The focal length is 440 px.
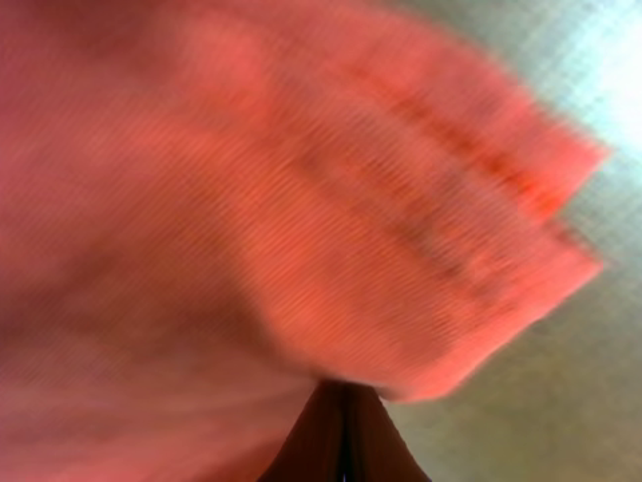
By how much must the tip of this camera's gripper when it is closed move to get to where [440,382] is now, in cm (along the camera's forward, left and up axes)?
(0.2, -2.3, 0.3)

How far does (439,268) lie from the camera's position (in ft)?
0.271

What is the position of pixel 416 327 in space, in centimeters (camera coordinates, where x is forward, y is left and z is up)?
(8.8, -2.0, -1.8)

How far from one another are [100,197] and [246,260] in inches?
1.06

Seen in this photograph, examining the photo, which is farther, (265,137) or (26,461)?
(26,461)

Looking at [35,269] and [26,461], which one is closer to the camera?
[35,269]

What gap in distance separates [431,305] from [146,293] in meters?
0.056

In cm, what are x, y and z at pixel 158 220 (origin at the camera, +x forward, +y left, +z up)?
(7.8, 2.9, 0.4)

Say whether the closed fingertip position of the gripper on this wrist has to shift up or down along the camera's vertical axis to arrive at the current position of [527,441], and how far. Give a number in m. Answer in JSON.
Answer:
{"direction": "down", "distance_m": 0.018}

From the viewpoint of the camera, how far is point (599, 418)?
10.8 centimetres

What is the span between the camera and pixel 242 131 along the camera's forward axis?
72 mm

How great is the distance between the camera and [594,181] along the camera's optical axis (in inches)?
3.01

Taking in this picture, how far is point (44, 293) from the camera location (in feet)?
0.276

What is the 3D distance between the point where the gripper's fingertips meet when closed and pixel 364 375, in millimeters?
7

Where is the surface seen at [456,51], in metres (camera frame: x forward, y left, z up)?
(0.066, -0.021, 0.029)

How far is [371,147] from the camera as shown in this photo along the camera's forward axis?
7.3 centimetres

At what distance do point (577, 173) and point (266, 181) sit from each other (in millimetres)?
56

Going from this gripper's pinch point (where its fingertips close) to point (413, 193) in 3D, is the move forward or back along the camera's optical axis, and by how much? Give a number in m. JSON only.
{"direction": "back", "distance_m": 0.018}

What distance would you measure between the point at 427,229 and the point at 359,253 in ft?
0.044

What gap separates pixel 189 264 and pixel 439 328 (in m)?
0.051

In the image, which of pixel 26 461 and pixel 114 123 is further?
pixel 26 461

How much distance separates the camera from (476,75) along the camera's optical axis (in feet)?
0.222

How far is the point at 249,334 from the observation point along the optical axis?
89 mm

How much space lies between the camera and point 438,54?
66 mm

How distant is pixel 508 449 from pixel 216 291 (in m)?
0.088
